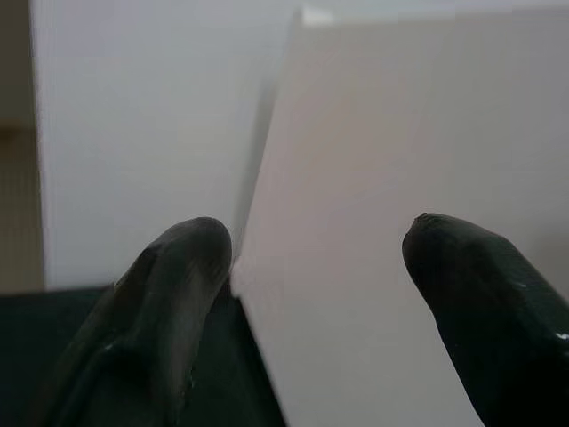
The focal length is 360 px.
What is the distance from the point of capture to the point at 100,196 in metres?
0.425

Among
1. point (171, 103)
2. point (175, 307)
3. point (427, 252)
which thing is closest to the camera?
point (175, 307)

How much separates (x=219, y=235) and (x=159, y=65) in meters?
0.363

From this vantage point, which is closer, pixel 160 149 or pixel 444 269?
pixel 444 269

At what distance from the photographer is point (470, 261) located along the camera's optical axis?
7.1 cm

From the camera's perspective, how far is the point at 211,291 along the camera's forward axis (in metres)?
0.087

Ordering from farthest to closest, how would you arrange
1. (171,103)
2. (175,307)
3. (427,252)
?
(171,103)
(427,252)
(175,307)

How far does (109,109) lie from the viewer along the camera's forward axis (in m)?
0.392

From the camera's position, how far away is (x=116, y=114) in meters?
0.397

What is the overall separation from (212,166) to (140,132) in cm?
9.3

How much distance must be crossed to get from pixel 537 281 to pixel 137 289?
2.79 inches

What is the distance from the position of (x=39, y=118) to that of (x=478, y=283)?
0.436m

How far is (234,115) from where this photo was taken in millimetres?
441

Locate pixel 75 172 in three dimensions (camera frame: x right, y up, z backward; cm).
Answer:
(-23.7, 4.8, -40.6)

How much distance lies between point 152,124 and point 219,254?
0.370 metres

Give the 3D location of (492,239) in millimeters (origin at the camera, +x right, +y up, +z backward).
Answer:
(43, -5, -75)

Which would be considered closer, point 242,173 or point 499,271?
point 499,271

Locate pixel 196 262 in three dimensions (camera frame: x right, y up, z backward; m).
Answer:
(-0.019, -0.010, -0.077)

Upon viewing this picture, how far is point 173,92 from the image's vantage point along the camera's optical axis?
40.8 centimetres

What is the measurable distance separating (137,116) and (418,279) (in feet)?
1.282

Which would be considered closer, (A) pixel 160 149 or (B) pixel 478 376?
(B) pixel 478 376

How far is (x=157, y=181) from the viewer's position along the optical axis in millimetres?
445

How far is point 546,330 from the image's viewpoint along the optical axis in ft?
0.186
